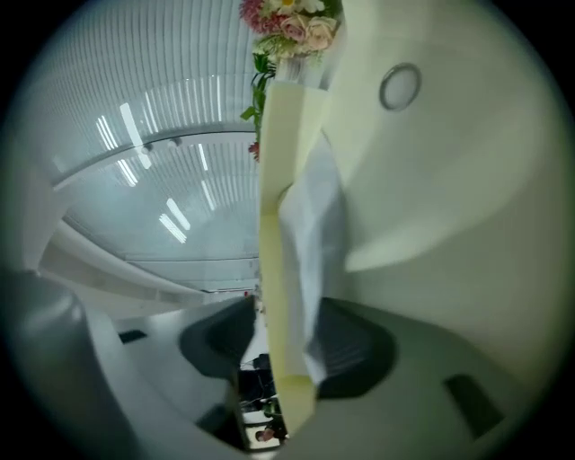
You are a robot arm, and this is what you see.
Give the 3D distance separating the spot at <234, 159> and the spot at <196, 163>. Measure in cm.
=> 14.6 centimetres
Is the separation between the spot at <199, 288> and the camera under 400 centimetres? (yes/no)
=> yes
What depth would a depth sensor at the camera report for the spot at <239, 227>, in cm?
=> 80.3 centimetres
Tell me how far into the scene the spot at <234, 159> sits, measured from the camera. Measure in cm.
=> 43.7 centimetres
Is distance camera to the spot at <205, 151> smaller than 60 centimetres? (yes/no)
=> yes
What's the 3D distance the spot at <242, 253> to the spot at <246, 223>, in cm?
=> 48.7 centimetres
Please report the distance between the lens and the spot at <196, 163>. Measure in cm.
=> 41.1 centimetres
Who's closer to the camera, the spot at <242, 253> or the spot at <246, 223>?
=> the spot at <246, 223>
